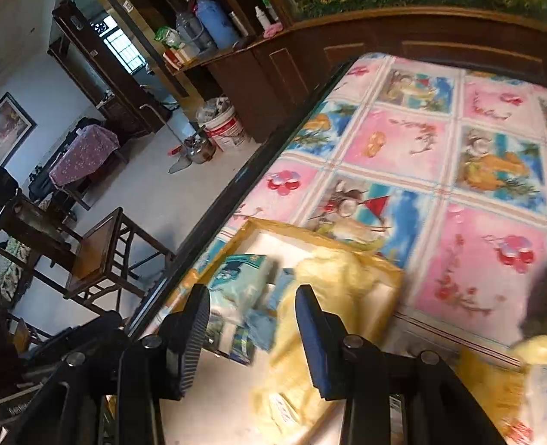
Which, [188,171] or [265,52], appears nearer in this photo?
[265,52]

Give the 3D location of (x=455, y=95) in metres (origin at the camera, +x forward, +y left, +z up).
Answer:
(0.318, -0.301, 0.203)

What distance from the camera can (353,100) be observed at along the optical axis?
1.292ft

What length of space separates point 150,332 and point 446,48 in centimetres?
130.3

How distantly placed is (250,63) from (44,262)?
3806 millimetres

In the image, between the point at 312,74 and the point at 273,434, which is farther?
the point at 312,74

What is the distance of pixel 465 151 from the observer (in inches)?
10.23

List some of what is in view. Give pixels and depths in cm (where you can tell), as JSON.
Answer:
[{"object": "blue cloth", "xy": [262, 325], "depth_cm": 21.7}, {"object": "patterned cloth", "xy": [492, 189]}, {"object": "white bucket", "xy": [225, 125], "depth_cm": 177.1}, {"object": "light-blue packet", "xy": [242, 275], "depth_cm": 25.0}, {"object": "yellow soft cloth", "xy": [324, 288], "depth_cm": 19.3}, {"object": "dark wooden cabinet", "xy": [341, 51], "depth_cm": 107.2}]

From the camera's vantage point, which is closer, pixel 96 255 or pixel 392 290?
pixel 392 290

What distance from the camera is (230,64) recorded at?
1.328 meters

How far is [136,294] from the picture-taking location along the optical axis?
107.9 cm

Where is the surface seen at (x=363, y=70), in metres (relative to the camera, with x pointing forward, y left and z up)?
(0.429, -0.179, 0.290)

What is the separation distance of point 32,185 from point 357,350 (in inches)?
198.34

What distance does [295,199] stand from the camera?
332mm

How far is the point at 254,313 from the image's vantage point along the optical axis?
0.742 feet

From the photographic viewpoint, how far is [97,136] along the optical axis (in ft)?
8.989

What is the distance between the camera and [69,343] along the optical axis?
0.164m

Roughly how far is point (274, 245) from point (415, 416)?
0.249 metres
